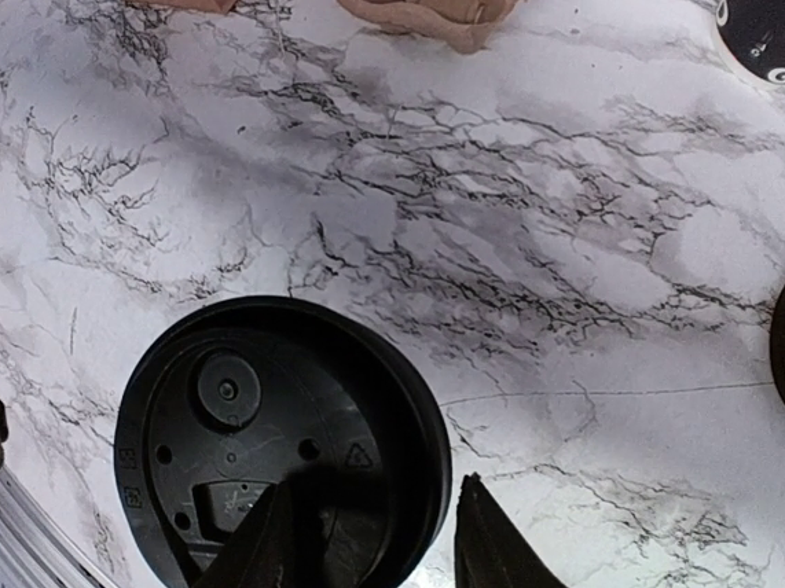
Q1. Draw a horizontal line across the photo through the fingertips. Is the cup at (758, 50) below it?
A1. no

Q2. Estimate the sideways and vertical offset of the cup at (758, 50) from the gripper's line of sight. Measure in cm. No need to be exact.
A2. right by 21; up by 11

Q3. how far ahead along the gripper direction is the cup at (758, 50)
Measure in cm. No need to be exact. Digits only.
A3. 15

